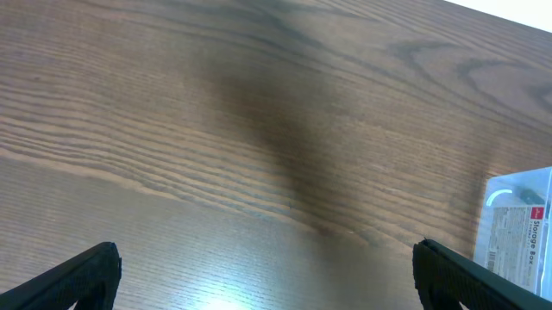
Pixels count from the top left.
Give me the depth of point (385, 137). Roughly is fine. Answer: About 35 cm
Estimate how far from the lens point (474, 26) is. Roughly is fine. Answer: About 40 cm
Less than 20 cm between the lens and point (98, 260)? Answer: Yep
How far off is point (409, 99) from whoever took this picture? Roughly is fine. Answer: About 36 cm
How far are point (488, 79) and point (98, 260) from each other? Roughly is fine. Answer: About 48 cm
